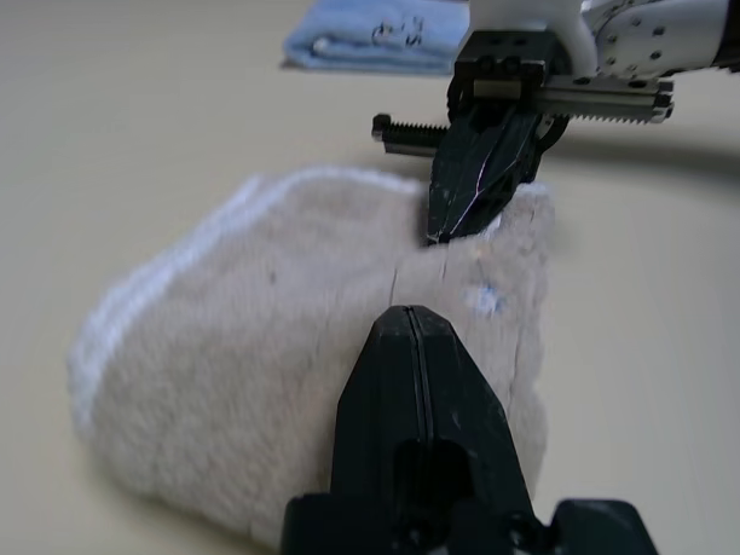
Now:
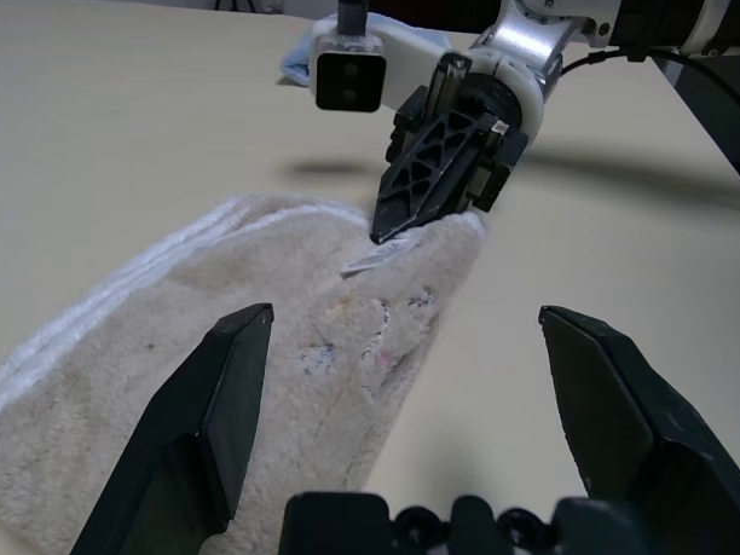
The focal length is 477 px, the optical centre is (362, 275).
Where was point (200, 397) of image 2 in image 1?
on the gripper
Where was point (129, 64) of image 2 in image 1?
[116, 50]
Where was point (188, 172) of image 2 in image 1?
[172, 183]
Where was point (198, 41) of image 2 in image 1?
[194, 19]
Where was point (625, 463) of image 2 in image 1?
on the gripper
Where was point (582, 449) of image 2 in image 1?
on the gripper
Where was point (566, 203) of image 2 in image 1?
[630, 207]
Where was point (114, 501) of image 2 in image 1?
on the gripper
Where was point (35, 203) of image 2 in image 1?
out of view
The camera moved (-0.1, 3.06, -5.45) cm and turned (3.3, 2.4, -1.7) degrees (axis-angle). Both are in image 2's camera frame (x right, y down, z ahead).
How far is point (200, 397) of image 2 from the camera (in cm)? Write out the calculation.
Same point in image 1: it moves with the camera, so can't triangulate
Estimated depth ≈ 8.0 cm
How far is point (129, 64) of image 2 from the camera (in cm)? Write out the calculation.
Same point in image 1: (116, 50)
Lens distortion: small
Corrected for the turn = (116, 50) rotated by (-3.3, -2.4, 1.7) degrees = (103, 71)
Shift in x = 103 − 129 = -26 px
Pixels from centre = 103 − 362 = -259 px
Depth = (focal length × move right − pixels from centre × move ahead) ÷ shift = (477 × (-0.1) − (-259) × (-5.45)) ÷ (-26) = (-47.7 − 1411.55) ÷ (-26) = -1459.25 ÷ (-26) = 56.1 cm
